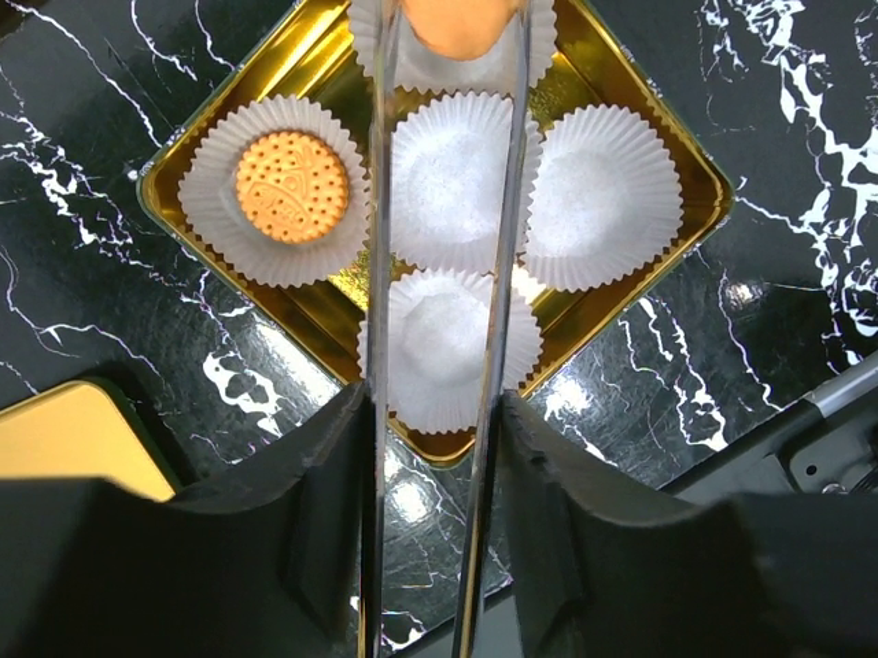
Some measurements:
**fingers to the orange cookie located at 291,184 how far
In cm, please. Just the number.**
13.3

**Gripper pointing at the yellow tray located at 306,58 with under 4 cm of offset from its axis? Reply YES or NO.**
NO

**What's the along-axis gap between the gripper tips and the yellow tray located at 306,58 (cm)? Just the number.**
14.9

